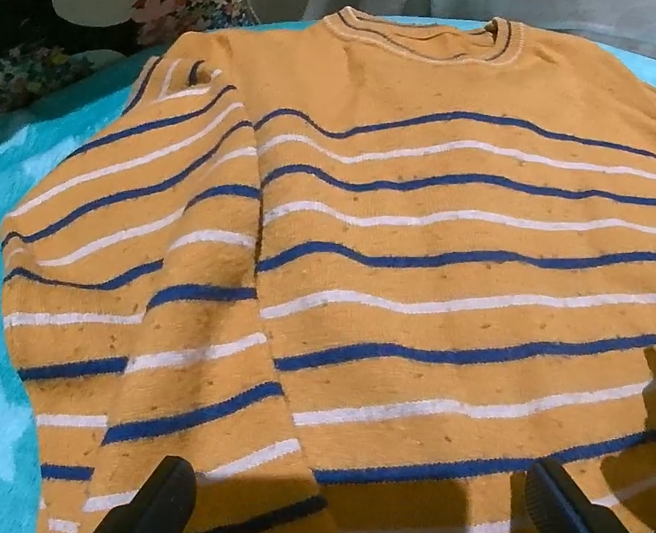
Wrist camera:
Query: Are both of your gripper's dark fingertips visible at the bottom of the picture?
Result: Yes, two dark fingertips are visible along the bottom edge.
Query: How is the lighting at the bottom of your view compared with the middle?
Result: The bottom is darker, with shadows falling across the fabric near your gripper.
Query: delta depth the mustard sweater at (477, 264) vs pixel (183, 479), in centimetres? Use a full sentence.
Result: Depth-wise, the mustard sweater at (477, 264) exceeds pixel (183, 479) by 6.3 cm.
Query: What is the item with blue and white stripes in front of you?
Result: It is a mustard-yellow sweater.
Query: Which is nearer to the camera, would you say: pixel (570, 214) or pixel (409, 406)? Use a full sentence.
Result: Between pixel (570, 214) and pixel (409, 406), the lens is nearest to pixel (409, 406).
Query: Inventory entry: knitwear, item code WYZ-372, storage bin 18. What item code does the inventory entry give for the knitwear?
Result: WYZ-372
